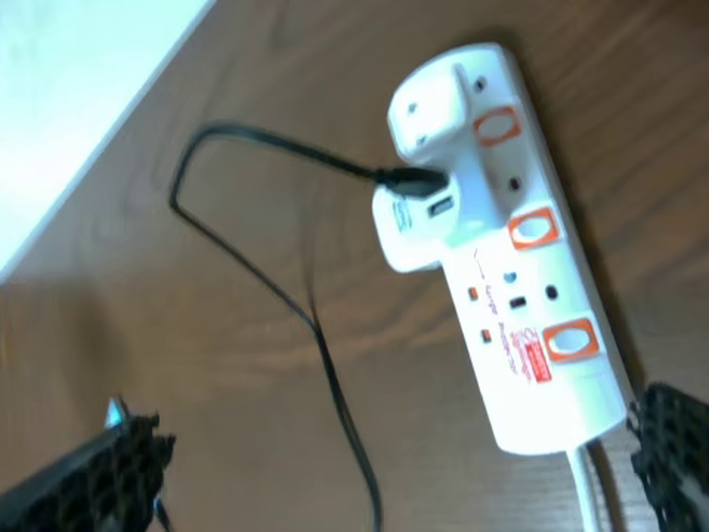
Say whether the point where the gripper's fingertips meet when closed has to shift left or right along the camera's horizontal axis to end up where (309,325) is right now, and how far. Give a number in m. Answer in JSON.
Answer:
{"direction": "left", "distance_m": 0.039}

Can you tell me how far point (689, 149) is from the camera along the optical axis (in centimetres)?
19.7

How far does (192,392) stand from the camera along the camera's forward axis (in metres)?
0.502

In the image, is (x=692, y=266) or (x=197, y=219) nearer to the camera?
(x=692, y=266)

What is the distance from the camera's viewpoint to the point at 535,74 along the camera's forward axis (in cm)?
24.0

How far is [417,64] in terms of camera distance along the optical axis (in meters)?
0.289

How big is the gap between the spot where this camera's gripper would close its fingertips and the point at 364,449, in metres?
0.258

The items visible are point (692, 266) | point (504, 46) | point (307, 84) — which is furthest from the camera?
point (307, 84)

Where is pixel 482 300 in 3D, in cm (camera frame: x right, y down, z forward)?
(6.5, 1.8, 23.9)

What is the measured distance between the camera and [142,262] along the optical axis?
0.569 meters

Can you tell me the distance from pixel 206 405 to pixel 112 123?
370mm

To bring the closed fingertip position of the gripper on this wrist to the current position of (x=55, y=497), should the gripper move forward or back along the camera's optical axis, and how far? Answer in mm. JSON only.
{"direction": "back", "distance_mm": 24}

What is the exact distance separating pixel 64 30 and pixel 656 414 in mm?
543

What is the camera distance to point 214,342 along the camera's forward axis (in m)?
0.467

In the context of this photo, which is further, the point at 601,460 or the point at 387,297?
the point at 387,297

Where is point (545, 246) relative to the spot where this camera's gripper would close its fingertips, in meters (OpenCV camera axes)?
(0.084, -0.044, 0.124)

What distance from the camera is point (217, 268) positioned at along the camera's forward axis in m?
0.457

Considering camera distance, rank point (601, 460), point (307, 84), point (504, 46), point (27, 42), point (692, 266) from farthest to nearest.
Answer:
point (27, 42), point (307, 84), point (504, 46), point (601, 460), point (692, 266)

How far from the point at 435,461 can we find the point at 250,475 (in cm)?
21.2

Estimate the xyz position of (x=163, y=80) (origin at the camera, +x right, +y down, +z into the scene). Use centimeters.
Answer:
(-20.2, -19.7, 51.6)

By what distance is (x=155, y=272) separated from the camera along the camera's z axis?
1.791 feet

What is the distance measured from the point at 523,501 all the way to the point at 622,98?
211 mm

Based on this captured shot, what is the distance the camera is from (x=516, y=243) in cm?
22.5

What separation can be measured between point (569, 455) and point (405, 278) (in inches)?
5.30

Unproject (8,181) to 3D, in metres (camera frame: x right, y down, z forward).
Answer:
(-0.483, -0.119, 0.689)

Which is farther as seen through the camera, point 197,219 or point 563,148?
point 197,219

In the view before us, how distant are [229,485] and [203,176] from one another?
0.295m
